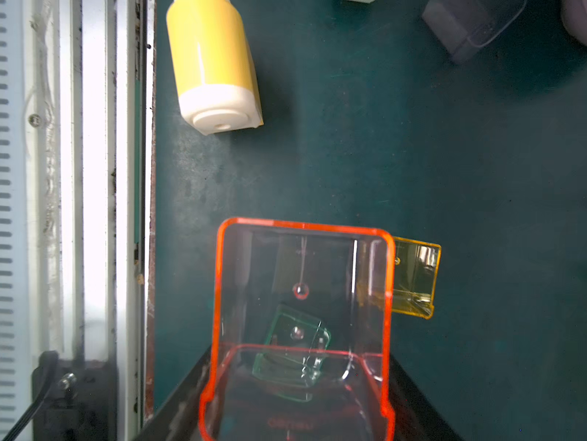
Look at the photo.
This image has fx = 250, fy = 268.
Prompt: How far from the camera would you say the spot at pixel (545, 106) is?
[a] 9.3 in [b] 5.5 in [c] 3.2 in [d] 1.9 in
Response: a

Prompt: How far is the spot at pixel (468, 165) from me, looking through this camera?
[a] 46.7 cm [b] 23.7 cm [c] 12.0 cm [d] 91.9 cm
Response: b

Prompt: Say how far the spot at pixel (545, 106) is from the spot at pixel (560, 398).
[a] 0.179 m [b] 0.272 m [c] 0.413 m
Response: b

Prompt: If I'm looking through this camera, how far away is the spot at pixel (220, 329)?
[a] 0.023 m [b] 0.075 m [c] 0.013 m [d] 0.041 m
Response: b

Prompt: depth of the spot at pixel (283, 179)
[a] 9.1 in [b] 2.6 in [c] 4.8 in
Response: a

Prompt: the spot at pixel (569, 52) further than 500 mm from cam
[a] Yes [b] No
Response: b

